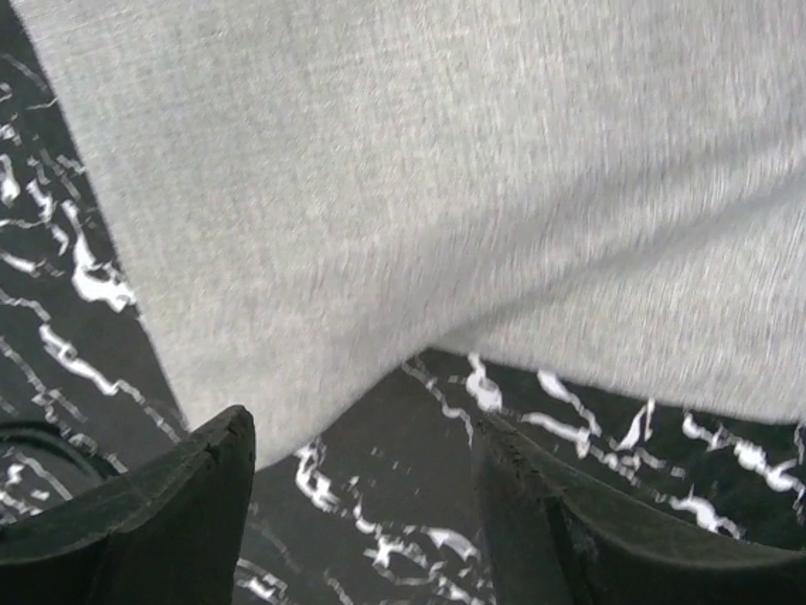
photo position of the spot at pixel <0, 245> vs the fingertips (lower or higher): higher
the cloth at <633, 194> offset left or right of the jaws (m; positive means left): -0.098
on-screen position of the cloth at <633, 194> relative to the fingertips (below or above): above
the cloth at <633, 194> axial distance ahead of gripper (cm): 10.2
